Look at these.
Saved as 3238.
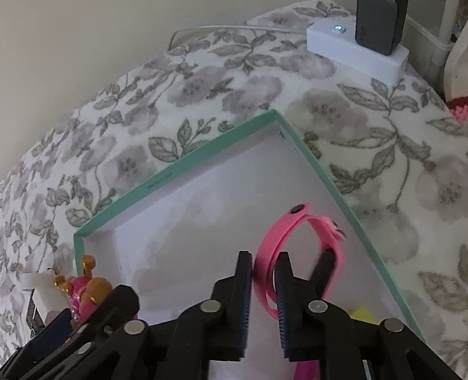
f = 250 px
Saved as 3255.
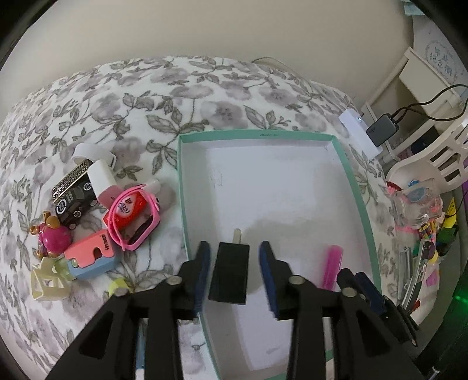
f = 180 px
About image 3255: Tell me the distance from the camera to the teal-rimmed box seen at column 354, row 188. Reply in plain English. 216 millimeters from the camera.
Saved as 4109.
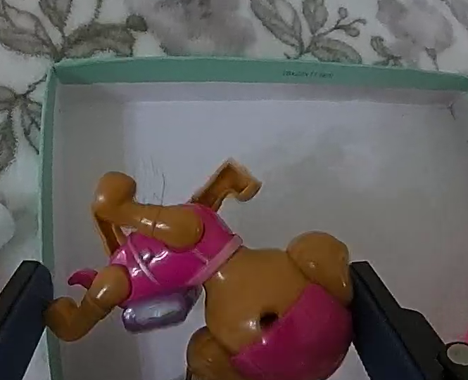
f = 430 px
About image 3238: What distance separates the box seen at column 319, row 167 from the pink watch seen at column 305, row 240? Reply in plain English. I'd say 53 millimeters.
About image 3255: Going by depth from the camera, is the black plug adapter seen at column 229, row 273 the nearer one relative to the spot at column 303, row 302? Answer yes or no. no
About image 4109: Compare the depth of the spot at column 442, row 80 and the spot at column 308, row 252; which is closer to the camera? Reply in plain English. It's the spot at column 308, row 252.
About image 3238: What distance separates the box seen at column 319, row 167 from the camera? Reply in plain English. The camera is 165 millimeters from the box seen at column 319, row 167.
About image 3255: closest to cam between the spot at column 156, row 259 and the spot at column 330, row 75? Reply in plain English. Looks like the spot at column 156, row 259.
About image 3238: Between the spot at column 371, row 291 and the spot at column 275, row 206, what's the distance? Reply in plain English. 97 millimeters
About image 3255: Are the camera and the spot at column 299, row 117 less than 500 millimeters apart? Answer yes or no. yes
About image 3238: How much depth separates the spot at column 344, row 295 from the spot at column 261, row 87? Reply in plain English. 104 millimeters more distance.
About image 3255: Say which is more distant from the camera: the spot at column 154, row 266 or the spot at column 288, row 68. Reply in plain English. the spot at column 288, row 68
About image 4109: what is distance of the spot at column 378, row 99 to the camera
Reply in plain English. 224 millimeters from the camera.
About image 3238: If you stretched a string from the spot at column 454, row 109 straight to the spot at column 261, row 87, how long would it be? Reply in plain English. Approximately 220 millimeters.
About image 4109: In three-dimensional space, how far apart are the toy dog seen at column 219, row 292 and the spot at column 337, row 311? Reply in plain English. Straight line: 29 millimeters.
